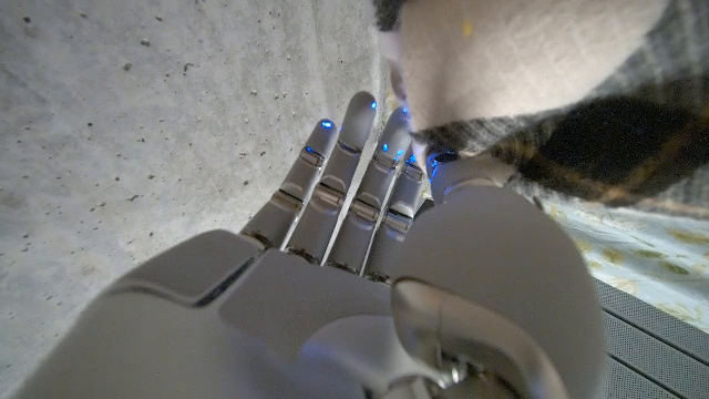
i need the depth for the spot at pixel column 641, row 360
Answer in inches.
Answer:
The depth is 38.8 inches.
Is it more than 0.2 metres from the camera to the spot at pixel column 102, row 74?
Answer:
yes
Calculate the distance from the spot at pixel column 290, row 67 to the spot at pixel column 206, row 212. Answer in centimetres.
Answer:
Estimated: 25.8 centimetres.
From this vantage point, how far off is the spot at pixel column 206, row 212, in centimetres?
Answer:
39.2 centimetres from the camera.
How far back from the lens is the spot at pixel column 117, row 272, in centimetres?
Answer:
Around 32.1 centimetres.
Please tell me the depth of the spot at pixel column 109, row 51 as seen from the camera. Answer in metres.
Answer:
Approximately 0.241 metres.
